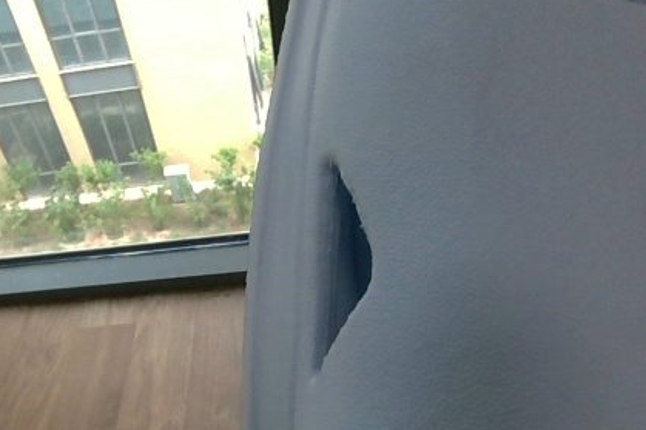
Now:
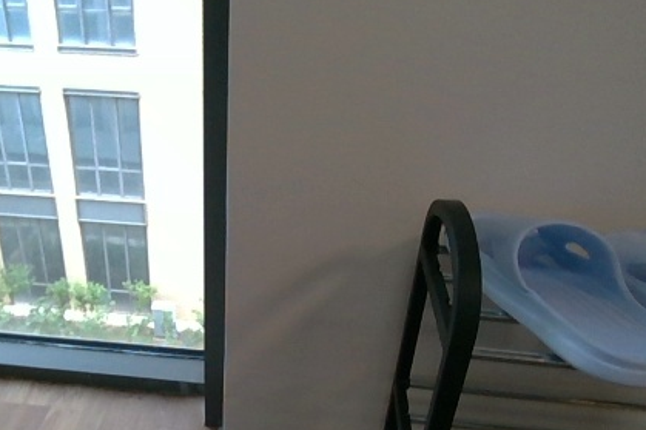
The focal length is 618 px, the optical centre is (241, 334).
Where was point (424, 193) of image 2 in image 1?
hidden
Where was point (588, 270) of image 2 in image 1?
hidden
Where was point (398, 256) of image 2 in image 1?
hidden
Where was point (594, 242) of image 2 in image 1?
hidden
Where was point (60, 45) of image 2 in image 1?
out of view
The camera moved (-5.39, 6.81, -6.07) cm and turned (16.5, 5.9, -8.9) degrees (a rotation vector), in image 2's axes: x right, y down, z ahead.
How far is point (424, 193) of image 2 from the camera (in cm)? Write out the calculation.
Same point in image 1: hidden, so can't triangulate
Estimated depth ≈ 55.9 cm
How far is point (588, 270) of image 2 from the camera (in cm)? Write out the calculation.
Same point in image 1: hidden, so can't triangulate
Estimated depth ≈ 46.2 cm
